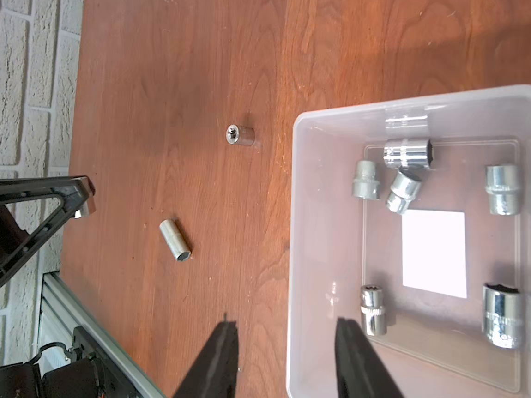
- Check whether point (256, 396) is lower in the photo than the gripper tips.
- yes
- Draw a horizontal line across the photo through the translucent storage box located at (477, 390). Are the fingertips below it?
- no
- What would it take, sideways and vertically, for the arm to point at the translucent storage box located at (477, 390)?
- 0.103m right, 0.092m down
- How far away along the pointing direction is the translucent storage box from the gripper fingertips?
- 0.038m
